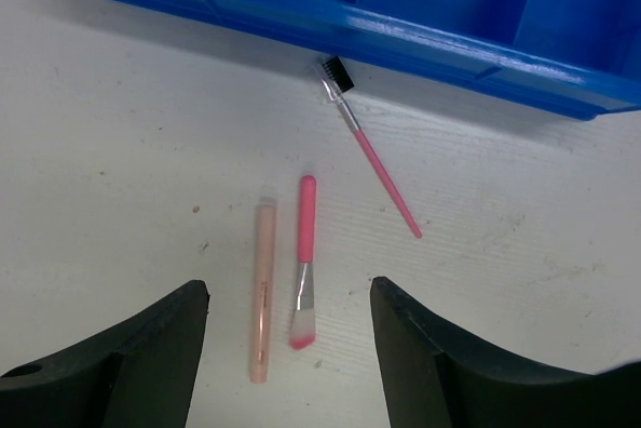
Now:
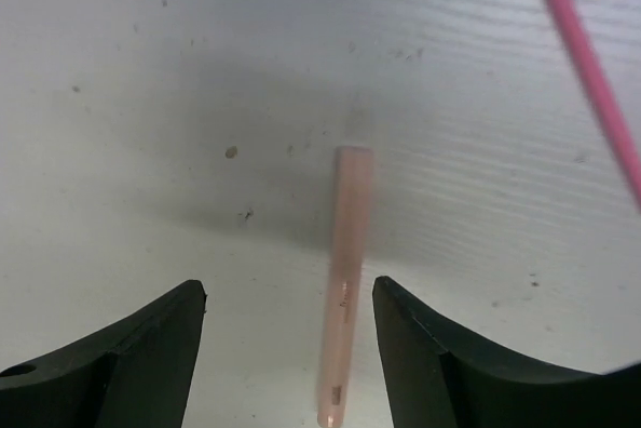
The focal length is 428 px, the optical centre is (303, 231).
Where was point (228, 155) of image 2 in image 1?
[194, 210]
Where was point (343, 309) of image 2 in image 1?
[264, 301]
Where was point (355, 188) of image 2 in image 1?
[267, 228]
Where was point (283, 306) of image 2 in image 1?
[227, 302]
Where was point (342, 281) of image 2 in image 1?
[262, 282]
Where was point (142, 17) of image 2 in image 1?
[147, 135]
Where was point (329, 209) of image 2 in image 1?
[253, 240]
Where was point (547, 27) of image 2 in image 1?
[356, 146]
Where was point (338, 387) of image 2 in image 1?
[262, 353]
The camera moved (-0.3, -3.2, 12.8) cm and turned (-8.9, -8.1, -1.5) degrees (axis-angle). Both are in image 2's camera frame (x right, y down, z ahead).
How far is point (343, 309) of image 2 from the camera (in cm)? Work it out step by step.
In image 1: (264, 301)
Lens distortion: small
Without the rotation = (264, 301) rotated by (8.9, 8.1, 1.5) degrees = (324, 233)
Shift in y = 233 - 309 = -76 px
Pixels from centre = 233 - 231 = 2 px
Depth = (focal length * move down - pixels from centre * move ahead) / shift = (428 * (-3.2) - 2 * 12.8) / (-76) = (-1369.6 - 25.6) / (-76) = -1395.2 / (-76) = 18.4 cm
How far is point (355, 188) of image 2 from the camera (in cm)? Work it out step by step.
In image 1: (267, 228)
Lens distortion: small
Without the rotation = (267, 228) rotated by (8.9, 8.1, 1.5) degrees = (329, 161)
Shift in y = 161 - 188 = -27 px
Pixels from centre = 161 - 231 = -70 px
Depth = (focal length * move down - pixels from centre * move ahead) / shift = (428 * (-3.2) - (-70) * 12.8) / (-27) = (-1369.6 - (-896)) / (-27) = -473.6 / (-27) = 17.5 cm
